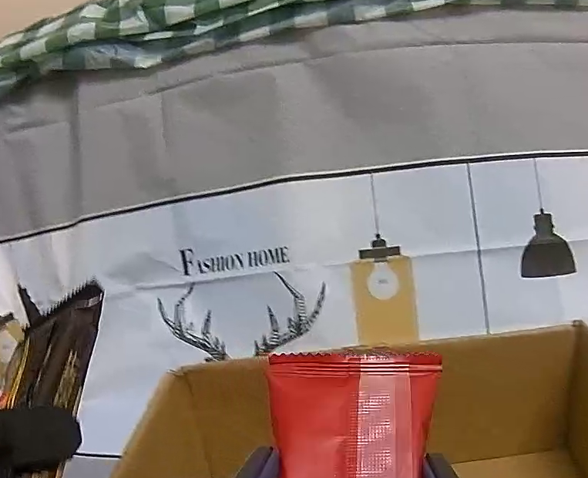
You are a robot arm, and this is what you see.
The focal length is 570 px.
Q1. camera to the point at column 270, row 321 distance pls
Give it in inches.
A1. The distance from the camera to the point at column 270, row 321 is 23.5 inches.

Q2. Tell me which of the point at column 442, row 200 and the red snack packet at column 353, row 475 sits nearer to the lens.
A2. The point at column 442, row 200 and the red snack packet at column 353, row 475 differ in depth, and the closer of them is the red snack packet at column 353, row 475.

Q3. What depth does the camera see the point at column 98, row 43 at? Give it in inches.
A3. The camera is separated from the point at column 98, row 43 by 24.2 inches.

Q4. What's the range from the camera to the point at column 204, row 132? Give it in inches.
A4. Measured from the camera, the point at column 204, row 132 is 24.4 inches away.

